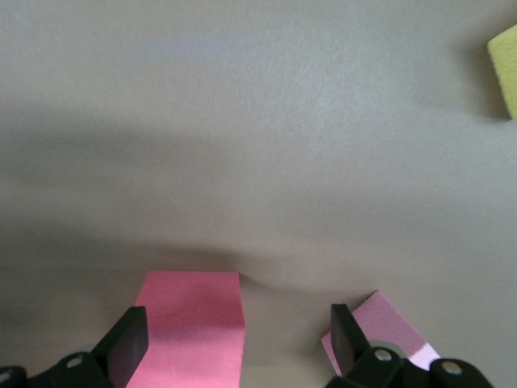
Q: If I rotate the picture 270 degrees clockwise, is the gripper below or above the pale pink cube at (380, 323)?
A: below
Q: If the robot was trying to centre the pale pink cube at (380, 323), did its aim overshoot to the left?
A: yes
